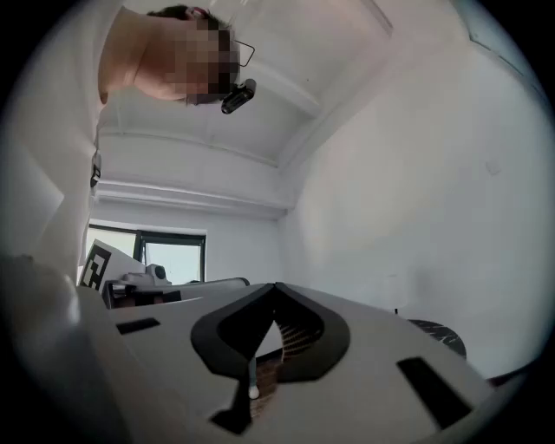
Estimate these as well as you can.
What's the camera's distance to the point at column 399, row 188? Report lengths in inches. That's 29.0in.
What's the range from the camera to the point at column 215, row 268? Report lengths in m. About 1.417m.
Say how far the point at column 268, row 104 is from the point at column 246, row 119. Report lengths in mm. That's roughly 386mm.
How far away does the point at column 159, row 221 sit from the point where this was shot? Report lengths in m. The camera is 1.233m from the point at column 159, row 221.
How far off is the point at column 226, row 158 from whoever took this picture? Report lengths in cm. I'd estimate 189.4cm.
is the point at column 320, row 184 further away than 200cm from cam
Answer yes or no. no
